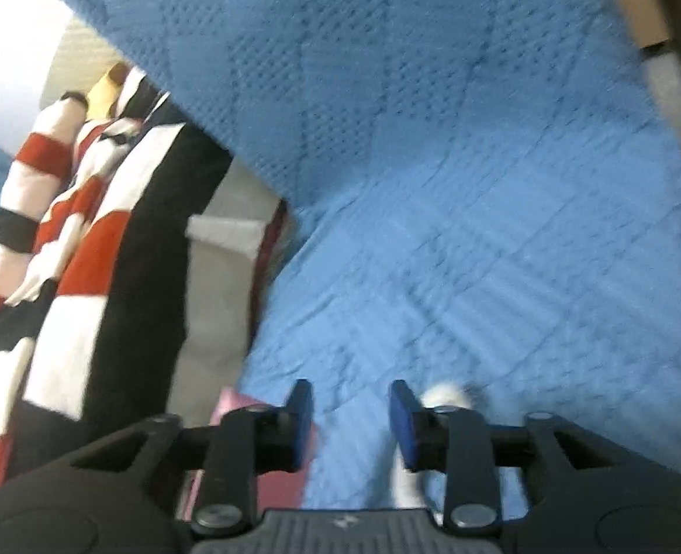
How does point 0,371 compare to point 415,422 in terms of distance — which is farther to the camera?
point 0,371

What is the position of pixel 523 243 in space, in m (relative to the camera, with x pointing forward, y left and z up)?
(0.236, -0.105, 0.020)

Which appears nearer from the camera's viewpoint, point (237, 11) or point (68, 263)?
point (237, 11)

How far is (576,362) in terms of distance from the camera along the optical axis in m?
0.179

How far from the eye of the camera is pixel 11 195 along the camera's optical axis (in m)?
0.767

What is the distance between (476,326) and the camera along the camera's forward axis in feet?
0.774

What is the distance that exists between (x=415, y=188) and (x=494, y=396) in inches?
7.04

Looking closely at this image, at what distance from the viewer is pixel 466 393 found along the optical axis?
21.9 cm

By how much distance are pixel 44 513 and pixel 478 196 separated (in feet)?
0.942

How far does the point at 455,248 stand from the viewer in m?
0.273

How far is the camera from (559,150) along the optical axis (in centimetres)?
24.5

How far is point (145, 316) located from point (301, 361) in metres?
0.147

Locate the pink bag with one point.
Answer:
(230, 399)

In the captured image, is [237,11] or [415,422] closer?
[415,422]

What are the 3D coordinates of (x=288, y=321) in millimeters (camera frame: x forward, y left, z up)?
(377, 45, -38)

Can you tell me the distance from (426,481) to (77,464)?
187mm

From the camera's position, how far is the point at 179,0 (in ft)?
0.832

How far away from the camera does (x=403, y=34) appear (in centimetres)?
23.4
